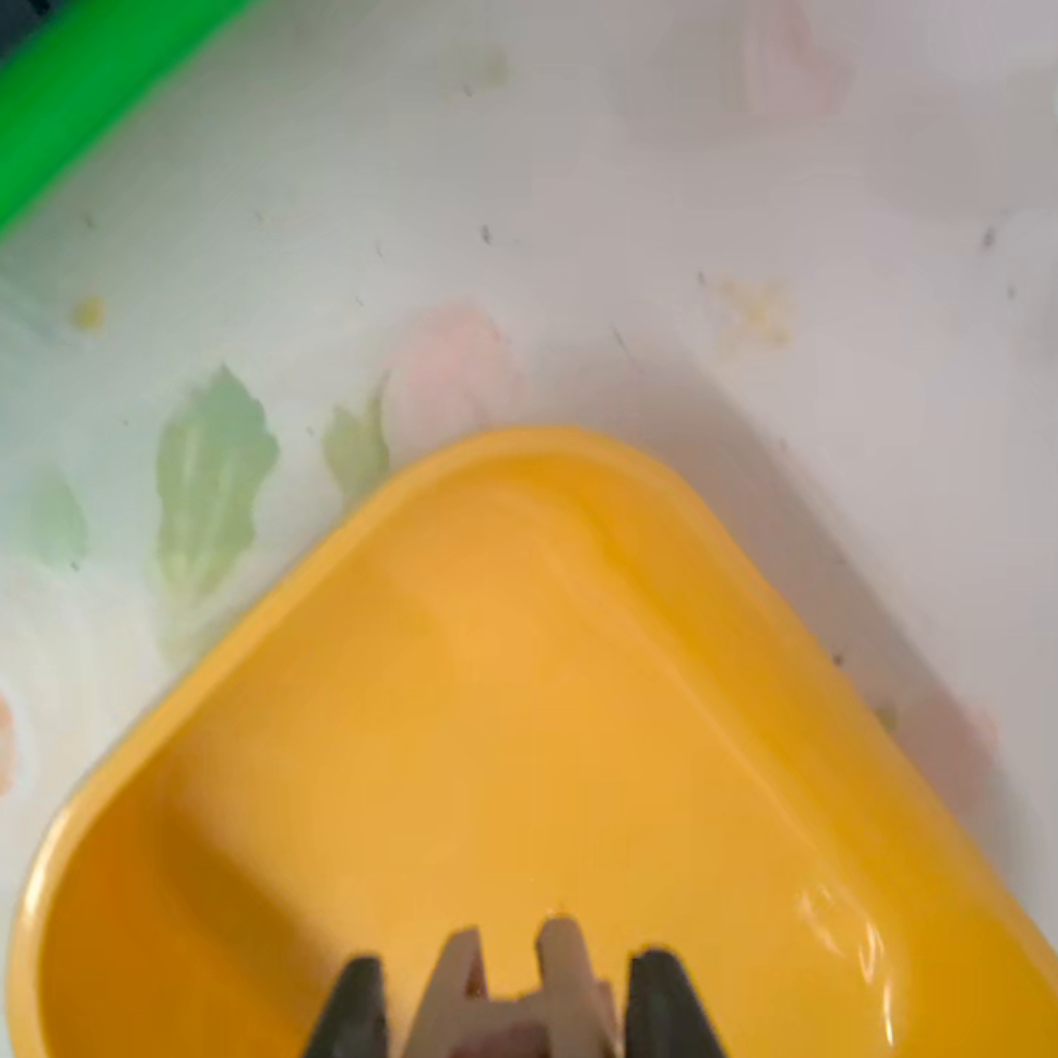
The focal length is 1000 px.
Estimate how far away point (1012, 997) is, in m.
0.253
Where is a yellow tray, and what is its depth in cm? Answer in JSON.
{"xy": [526, 710], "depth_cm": 26.8}
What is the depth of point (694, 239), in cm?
28.0
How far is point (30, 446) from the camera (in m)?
0.238
